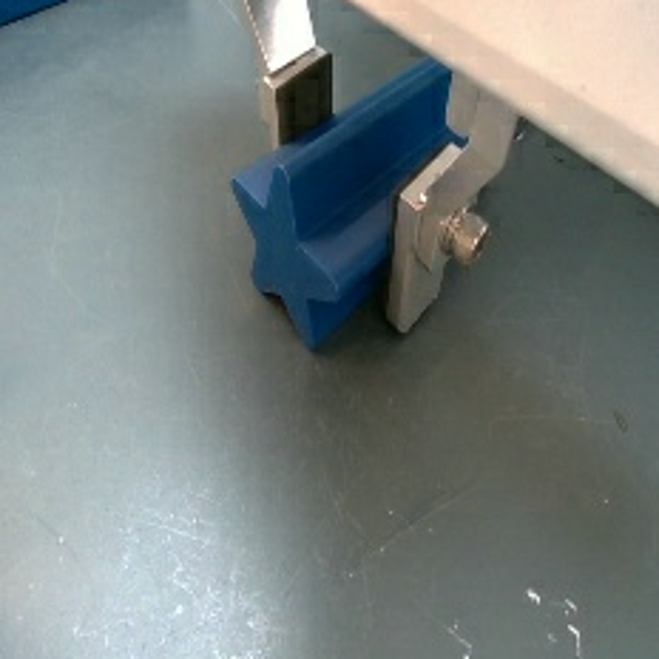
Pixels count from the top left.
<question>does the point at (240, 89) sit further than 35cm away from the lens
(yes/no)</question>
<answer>no</answer>
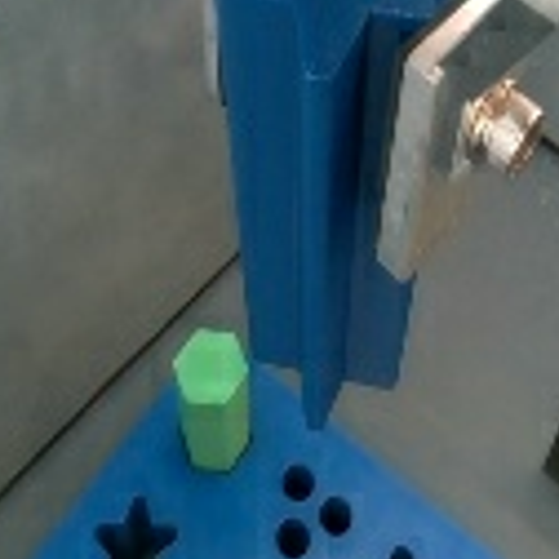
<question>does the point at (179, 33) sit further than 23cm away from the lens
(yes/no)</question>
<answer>yes</answer>
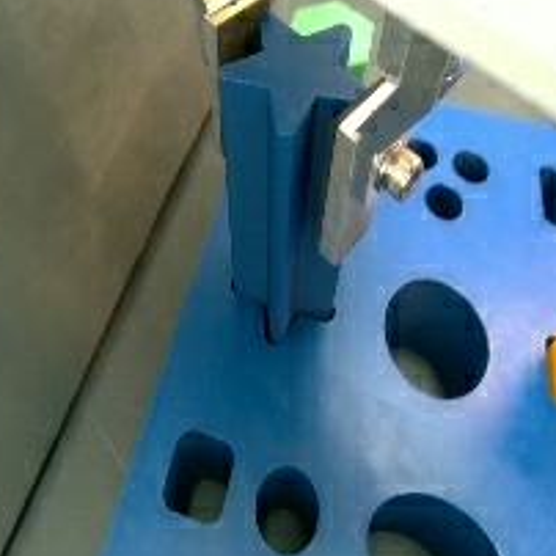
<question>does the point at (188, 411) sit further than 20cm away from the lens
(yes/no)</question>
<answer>no</answer>
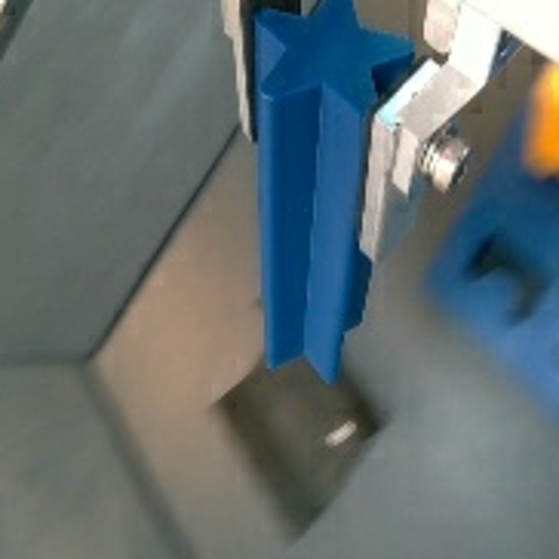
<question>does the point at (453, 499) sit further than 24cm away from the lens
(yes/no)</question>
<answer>yes</answer>
